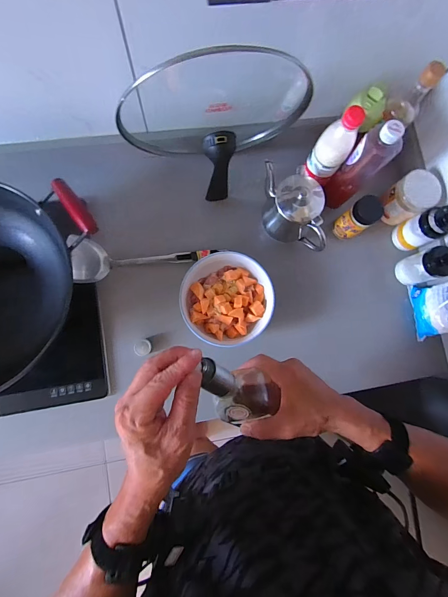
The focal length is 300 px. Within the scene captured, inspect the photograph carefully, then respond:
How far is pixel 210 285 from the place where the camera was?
61.4 centimetres

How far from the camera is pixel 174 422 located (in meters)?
0.28

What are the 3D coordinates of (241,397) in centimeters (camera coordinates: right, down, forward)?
(2.1, 11.7, 35.5)

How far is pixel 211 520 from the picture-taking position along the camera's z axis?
32.0 centimetres

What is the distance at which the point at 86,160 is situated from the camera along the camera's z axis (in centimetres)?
76.6

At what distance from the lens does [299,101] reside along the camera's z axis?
0.54 meters

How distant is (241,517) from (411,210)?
2.137 ft

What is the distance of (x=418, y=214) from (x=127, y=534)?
2.393ft

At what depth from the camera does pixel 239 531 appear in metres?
0.29

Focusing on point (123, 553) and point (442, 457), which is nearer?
point (123, 553)

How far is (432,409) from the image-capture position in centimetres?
135.2

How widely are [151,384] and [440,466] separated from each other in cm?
35.1

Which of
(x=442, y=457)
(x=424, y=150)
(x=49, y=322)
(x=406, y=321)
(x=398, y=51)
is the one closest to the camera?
(x=442, y=457)

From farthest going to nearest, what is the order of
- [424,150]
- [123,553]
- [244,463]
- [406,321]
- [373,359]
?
[373,359] → [406,321] → [424,150] → [244,463] → [123,553]

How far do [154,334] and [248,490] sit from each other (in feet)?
1.18

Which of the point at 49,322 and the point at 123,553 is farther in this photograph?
the point at 49,322

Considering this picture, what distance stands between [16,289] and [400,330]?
91.9cm

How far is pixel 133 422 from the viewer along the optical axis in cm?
26.9

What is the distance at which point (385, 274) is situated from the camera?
0.76 m

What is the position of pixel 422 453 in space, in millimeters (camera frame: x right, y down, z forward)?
(243, 190, 366)

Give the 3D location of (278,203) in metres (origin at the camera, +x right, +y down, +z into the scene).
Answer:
(0.104, -0.181, 0.570)

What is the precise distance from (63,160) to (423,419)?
5.337ft
